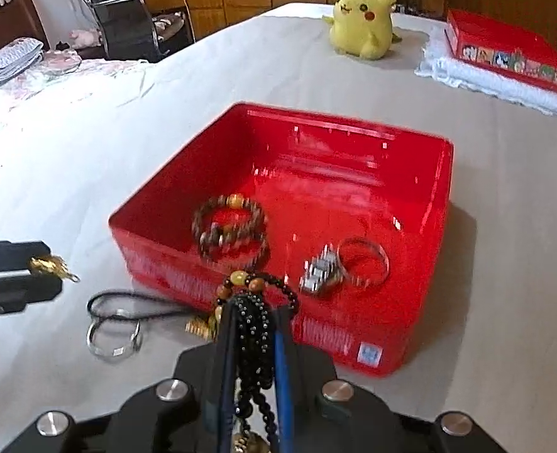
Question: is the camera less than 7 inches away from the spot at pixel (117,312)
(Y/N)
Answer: N

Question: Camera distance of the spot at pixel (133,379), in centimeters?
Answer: 25.8 centimeters

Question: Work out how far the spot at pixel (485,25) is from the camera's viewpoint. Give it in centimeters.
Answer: 69.0 centimeters

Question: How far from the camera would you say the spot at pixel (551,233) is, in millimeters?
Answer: 339 millimeters

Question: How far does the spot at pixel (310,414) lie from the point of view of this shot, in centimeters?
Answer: 7.0 centimeters

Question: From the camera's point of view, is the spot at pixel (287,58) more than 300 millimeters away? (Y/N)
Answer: Y

